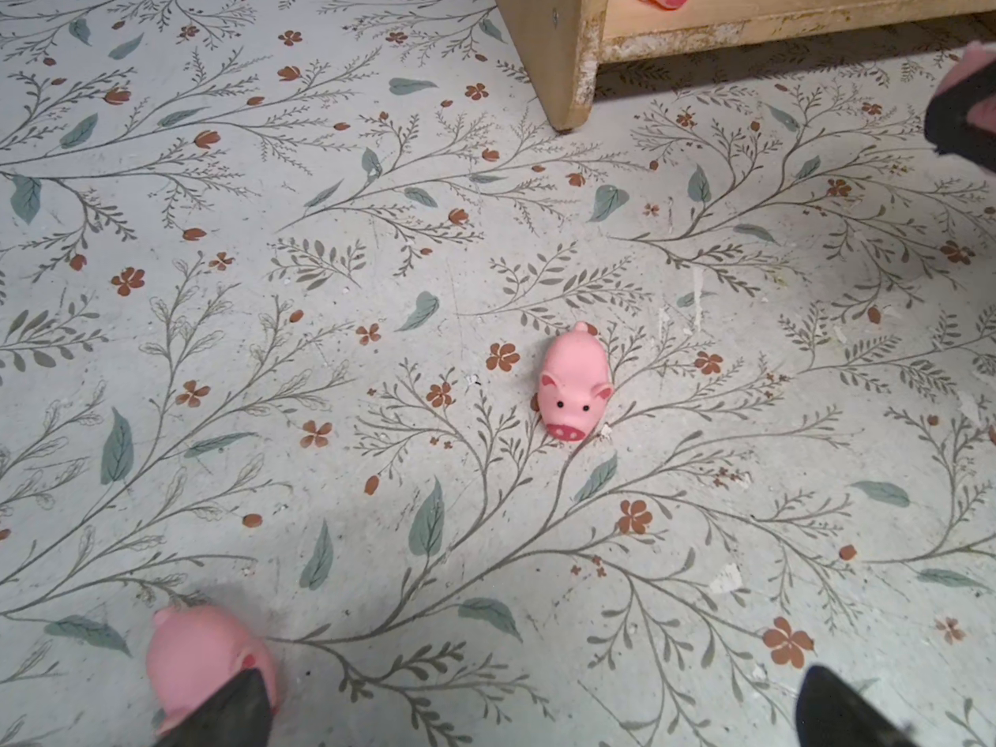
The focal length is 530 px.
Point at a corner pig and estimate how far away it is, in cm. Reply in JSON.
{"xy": [207, 646], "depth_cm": 17.8}
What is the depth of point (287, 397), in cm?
25.1
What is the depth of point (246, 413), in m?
0.246
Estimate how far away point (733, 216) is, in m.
0.320
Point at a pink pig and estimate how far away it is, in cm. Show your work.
Position in the image: (575, 389)
Endpoints: (568, 440), (585, 323)
Size in the image = √((585 - 568)² + (440 - 323)²) = 118 px
True size ≈ 5.2 cm
Distance from the camera = focal length · true size / size in the image = 530 · 5.2 / 118 = 23.4 cm
